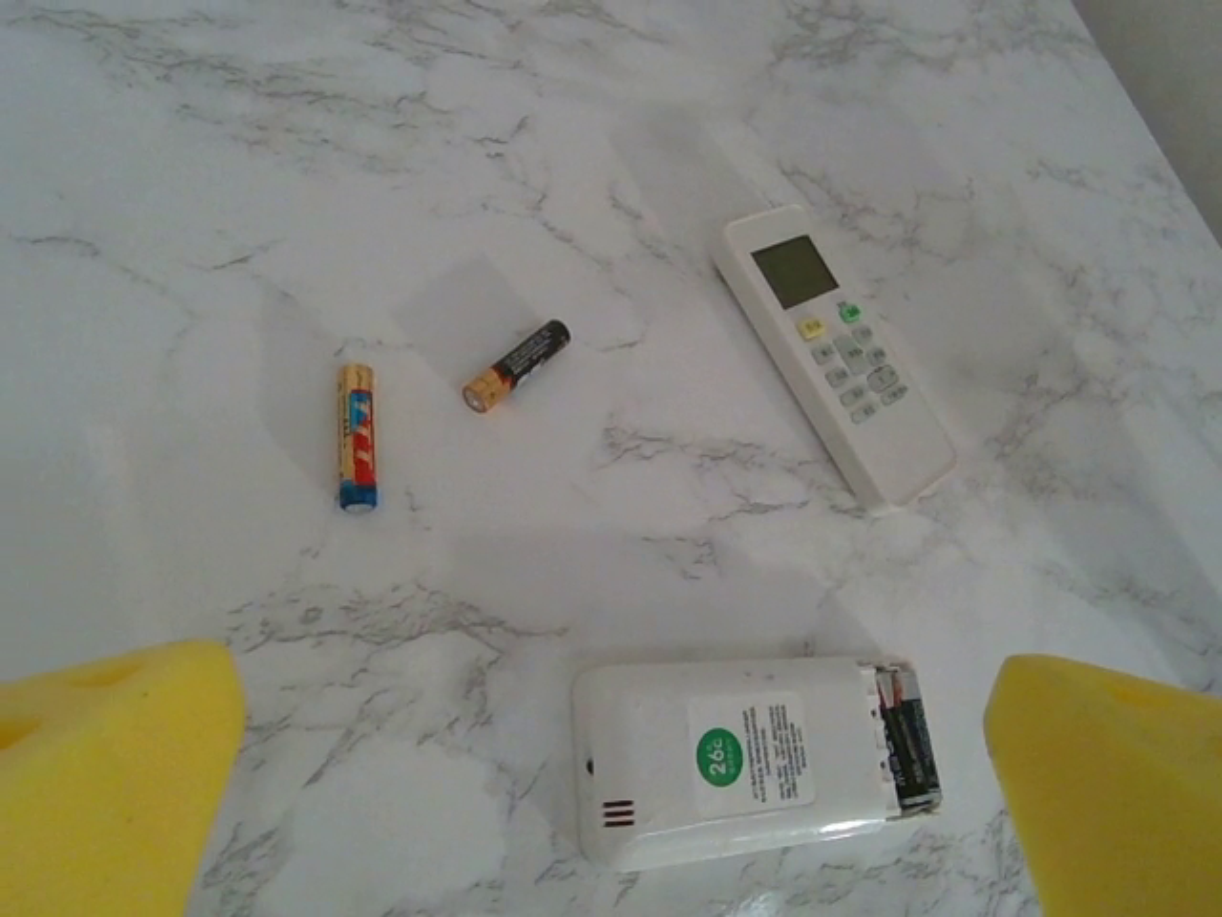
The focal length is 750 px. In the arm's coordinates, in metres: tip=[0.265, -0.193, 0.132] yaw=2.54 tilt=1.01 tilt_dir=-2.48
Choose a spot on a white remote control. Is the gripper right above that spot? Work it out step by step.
White remote control: pixel (854, 390)
Going straight down, the gripper lands at: (412, 739)
Error right in the image ≈ 0.151 m
Error up in the image ≈ 0.133 m
Image right, in the arm's axes = (cos(yaw), sin(yaw)) = (cos(2.54), sin(2.54)) = (-0.824, 0.566)
Image up, in the arm's axes = (-sin(yaw), cos(yaw)) = (-0.566, -0.824)
Move = error right · image right + error up · image up = 0.151 · (-0.824, 0.566) + 0.133 · (-0.566, -0.824) = (-0.200, -0.024) m
New position = tip + move = (0.265, -0.193) + (-0.200, -0.024) = (0.065, -0.217) m
Distance to move = √((-0.200)² + (-0.024)²) = 0.201 m
Lined up (within 0.02 m)? 0.201 ≥ 0.02, so no
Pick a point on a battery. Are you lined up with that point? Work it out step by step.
Battery: pixel (506, 373)
Going straight down, the gripper lands at: (412, 739)
Error right in the image ≈ 0.014 m
Error up in the image ≈ 0.108 m
Image right, in the arm's axes = (cos(yaw), sin(yaw)) = (cos(2.54), sin(2.54)) = (-0.824, 0.566)
Image up, in the arm's axes = (-sin(yaw), cos(yaw)) = (-0.566, -0.824)
Move = error right · image right + error up · image up = 0.014 · (-0.824, 0.566) + 0.108 · (-0.566, -0.824) = (-0.073, -0.081) m
New position = tip + move = (0.265, -0.193) + (-0.073, -0.081) = (0.192, -0.274) m
Distance to move = √((-0.073)² + (-0.081)²) = 0.109 m
Lined up (within 0.02 m)? 0.109 ≥ 0.02, so no
